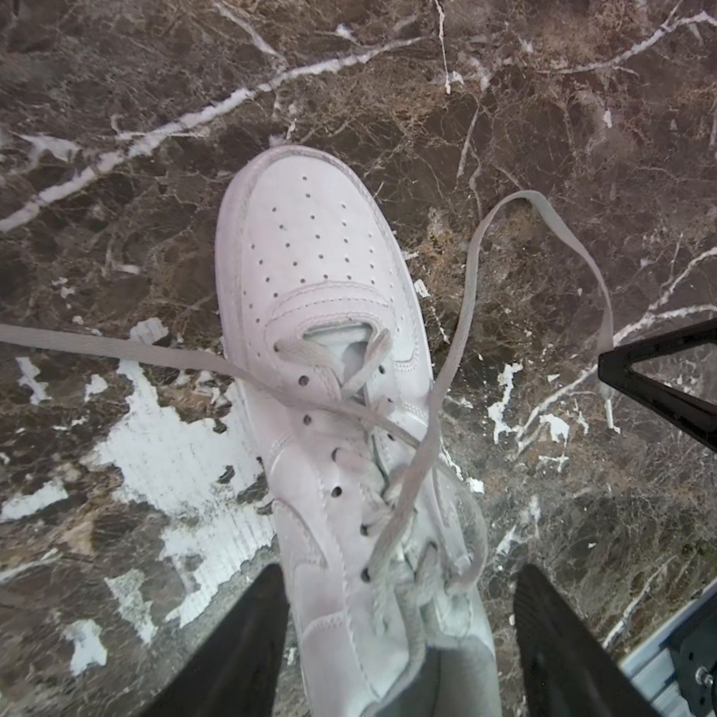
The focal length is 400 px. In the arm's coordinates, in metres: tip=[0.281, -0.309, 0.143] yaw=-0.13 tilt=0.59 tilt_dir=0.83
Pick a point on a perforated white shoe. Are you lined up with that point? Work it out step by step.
Perforated white shoe: at (323, 327)
Spot straight below the gripper: (348, 523)
Error right in the picture ≈ -0.004 m
Error up in the picture ≈ 0.062 m
Picture right, in the arm's axes = (cos(yaw), sin(yaw)) = (cos(-0.13), sin(-0.13)) = (0.992, -0.130)
Picture up, in the arm's axes = (-sin(yaw), cos(yaw)) = (0.130, 0.992)
Move = error right × picture right + error up × picture up = -0.004 × (0.992, -0.130) + 0.062 × (0.130, 0.992) = (0.004, 0.062) m
Target = tip + move = (0.281, -0.309) + (0.004, 0.062) = (0.285, -0.247) m
Distance to move = √(0.004² + 0.062²) = 0.062 m
Lined up (within 0.02 m)? 0.062 ≥ 0.02, so no
